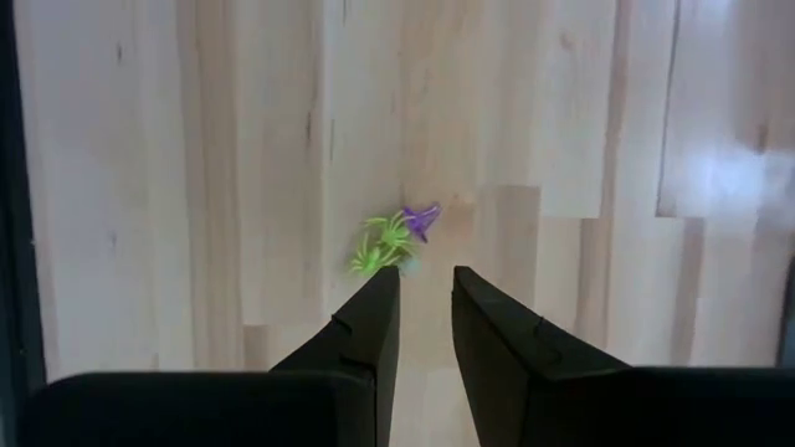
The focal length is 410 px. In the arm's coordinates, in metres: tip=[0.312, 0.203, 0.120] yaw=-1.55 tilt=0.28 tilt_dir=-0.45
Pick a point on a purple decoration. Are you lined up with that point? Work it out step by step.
Purple decoration: pixel (420, 219)
Spot straight below the gripper: (386, 230)
Error right in the image ≈ 0.021 m
Error up in the image ≈ 0.006 m
Image right, in the arm's axes = (cos(yaw), sin(yaw)) = (cos(-1.55), sin(-1.55)) = (0.021, -1.000)
Image up, in the arm's axes = (-sin(yaw), cos(yaw)) = (1.000, 0.021)
Move = error right · image right + error up · image up = 0.021 · (0.021, -1.000) + 0.006 · (1.000, 0.021) = (0.006, -0.021) m
New position = tip + move = (0.312, 0.203) + (0.006, -0.021) = (0.318, 0.182) m
Length of the move = √(0.006² + (-0.021)²) = 0.022 m
Lined up (within 0.02 m)? 0.022 ≥ 0.02, so no
